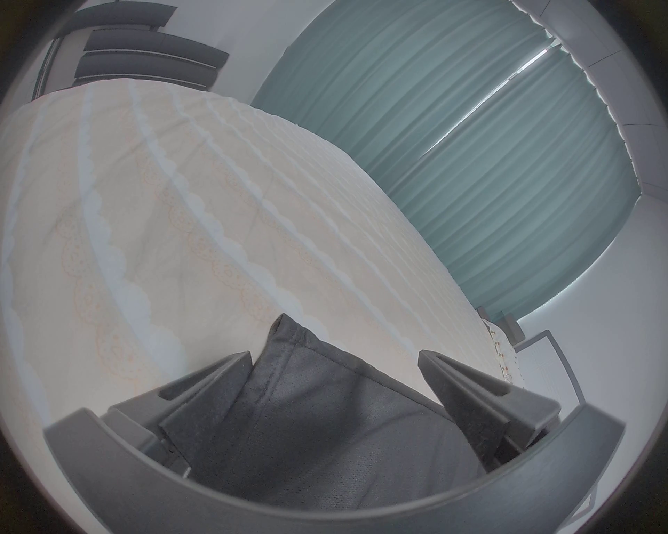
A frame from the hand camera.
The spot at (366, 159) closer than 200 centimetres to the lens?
Yes

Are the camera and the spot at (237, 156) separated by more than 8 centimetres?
Yes

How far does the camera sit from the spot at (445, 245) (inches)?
49.6 inches

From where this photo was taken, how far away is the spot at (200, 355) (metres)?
0.074 metres

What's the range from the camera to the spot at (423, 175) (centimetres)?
112.9 centimetres

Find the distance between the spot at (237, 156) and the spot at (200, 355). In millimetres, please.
233 millimetres

